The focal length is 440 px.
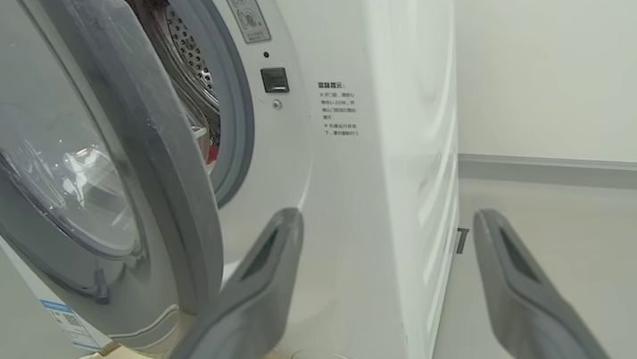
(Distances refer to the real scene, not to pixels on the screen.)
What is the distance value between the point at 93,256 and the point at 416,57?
15.50 inches

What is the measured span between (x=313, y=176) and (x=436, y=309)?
0.341 m

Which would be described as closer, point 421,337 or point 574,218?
point 421,337

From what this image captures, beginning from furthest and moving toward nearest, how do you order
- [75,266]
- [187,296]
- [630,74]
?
[630,74]
[75,266]
[187,296]

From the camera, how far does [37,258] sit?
524 mm

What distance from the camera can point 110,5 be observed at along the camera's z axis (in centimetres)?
22.3

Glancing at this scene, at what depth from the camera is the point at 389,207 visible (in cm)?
36.4

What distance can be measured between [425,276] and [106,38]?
402 mm

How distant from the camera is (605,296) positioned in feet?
2.060

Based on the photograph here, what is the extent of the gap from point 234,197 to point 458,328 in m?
0.406

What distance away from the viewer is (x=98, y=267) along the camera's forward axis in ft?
1.581

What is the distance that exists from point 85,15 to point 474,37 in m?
0.742

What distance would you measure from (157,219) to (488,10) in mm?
733

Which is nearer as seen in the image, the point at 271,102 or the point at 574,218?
the point at 271,102

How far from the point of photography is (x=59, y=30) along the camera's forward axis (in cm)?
21.2

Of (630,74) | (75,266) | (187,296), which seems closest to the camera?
(187,296)

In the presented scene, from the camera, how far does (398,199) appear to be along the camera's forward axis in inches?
14.93

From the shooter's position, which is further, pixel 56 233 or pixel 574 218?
pixel 574 218

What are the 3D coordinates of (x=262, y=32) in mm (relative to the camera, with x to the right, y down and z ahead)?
(-41, -110, 350)

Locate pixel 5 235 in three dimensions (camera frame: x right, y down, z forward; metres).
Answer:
(-0.354, 0.065, 0.532)

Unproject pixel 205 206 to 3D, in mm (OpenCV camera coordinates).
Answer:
(-65, 16, 264)

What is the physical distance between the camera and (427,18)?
466mm

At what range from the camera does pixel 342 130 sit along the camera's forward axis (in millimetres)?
347
